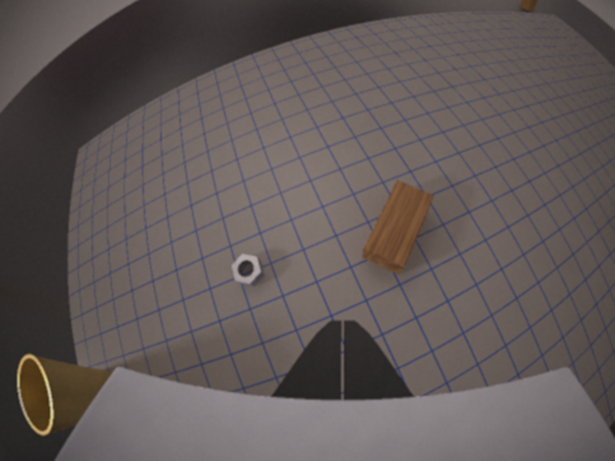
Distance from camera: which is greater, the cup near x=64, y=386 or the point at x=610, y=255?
The farther one is the point at x=610, y=255.
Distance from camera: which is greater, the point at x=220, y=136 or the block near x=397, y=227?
The farther one is the point at x=220, y=136.
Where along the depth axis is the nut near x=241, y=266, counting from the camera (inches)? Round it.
Looks like 10 in.
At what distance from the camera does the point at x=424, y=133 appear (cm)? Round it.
I'd estimate 30 cm.
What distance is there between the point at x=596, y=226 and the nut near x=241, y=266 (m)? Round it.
approx 0.42 m
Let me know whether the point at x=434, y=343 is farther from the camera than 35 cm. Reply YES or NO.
NO.
